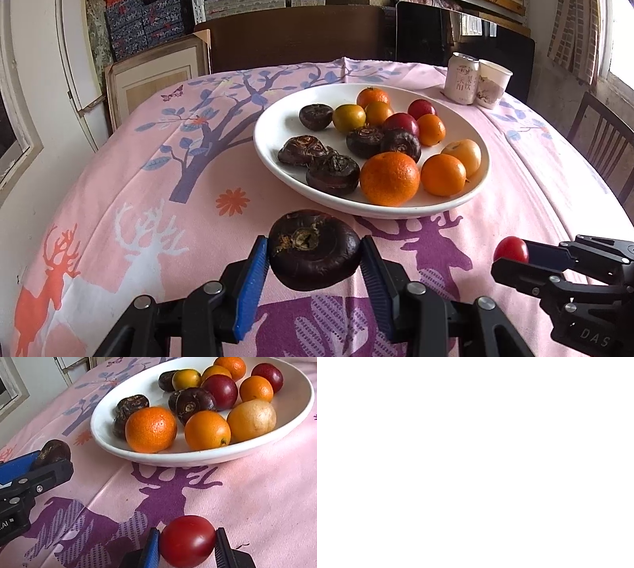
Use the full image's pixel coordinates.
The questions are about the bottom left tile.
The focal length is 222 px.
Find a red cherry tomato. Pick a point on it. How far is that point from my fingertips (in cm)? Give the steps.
Where the fingertips would meet: at (190, 539), depth ≈ 12.9 cm
Red cherry tomato: at (188, 541), depth ≈ 10.9 cm
Forward = object depth - fingertip depth = 10.9 - 12.9 = -2.0 cm
Right of the fingertips ≈ -0.1 cm
Down from the fingertips ≈ -0.5 cm
Straight-line distance = sqrt(forward^2 + right^2 + down^2) = sqrt((-2.0)^2 + (-0.1)^2 + (-0.5)^2) = 2.1 cm
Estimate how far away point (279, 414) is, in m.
0.206
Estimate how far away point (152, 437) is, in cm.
17.8
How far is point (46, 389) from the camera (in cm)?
109.6
